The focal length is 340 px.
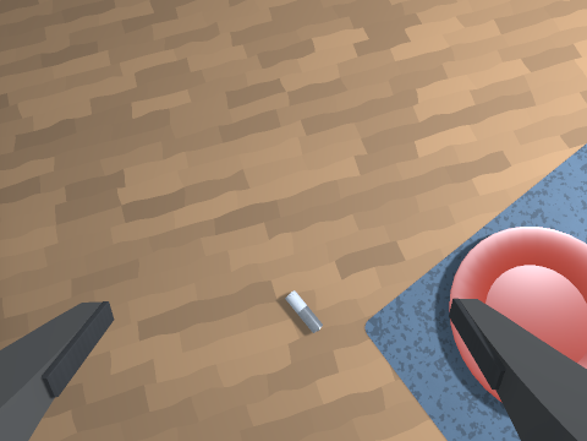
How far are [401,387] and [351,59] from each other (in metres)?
0.424

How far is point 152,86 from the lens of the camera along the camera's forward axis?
19.03 inches

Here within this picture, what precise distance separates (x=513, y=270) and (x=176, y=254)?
39.7 centimetres

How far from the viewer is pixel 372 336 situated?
376mm

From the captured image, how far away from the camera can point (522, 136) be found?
425 millimetres

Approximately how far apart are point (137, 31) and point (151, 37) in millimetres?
24

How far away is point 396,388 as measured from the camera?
361 mm

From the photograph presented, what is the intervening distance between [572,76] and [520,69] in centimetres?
7.0

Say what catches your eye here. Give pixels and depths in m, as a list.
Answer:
- plate (555, 299): 0.367 m
- battery (303, 311): 0.375 m

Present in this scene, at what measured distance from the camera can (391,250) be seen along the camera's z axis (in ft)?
1.311

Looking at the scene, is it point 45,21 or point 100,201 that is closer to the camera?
point 100,201

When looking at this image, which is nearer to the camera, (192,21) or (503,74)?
(503,74)

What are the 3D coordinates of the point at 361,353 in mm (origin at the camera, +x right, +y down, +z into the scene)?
(77, 148, 373)

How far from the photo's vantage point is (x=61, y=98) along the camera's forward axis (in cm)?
48.8

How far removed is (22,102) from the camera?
491 millimetres

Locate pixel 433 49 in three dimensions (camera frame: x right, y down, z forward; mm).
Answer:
(199, -240, 468)

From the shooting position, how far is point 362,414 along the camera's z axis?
0.357 m
